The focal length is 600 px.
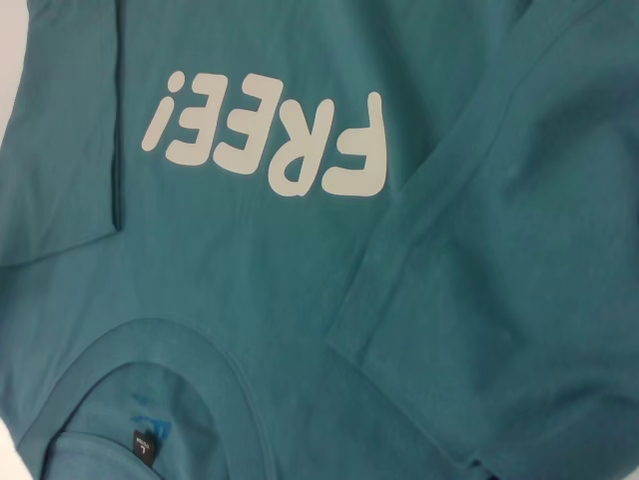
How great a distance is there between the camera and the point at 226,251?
12.45 inches

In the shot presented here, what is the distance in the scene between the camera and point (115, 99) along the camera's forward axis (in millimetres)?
398

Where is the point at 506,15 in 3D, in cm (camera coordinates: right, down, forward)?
(7.4, -9.3, 24.9)

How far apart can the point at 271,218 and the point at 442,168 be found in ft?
0.306

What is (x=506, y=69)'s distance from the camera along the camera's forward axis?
24.8 cm

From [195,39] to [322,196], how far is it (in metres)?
0.149

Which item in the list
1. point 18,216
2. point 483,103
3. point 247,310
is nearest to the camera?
point 483,103

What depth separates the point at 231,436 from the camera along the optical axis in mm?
288

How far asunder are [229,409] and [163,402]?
0.148ft

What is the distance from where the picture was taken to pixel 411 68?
0.276 metres

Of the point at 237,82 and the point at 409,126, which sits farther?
the point at 237,82

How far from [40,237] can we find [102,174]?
68mm

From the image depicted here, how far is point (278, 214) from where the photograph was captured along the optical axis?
0.302 metres

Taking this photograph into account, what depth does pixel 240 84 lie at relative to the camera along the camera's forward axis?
0.336 metres

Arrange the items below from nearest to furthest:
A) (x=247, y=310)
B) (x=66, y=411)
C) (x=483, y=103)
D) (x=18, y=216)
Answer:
1. (x=483, y=103)
2. (x=247, y=310)
3. (x=66, y=411)
4. (x=18, y=216)

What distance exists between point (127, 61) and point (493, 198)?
27.3 cm

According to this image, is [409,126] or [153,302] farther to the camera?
[153,302]

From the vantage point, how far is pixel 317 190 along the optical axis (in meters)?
0.291

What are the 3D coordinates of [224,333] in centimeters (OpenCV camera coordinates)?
(-5.1, 4.5, 30.4)

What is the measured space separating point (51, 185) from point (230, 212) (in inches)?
6.69

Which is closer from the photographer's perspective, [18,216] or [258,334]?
[258,334]

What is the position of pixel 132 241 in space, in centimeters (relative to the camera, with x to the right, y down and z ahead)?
(-11.4, -0.1, 36.0)

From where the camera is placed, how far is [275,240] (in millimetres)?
299
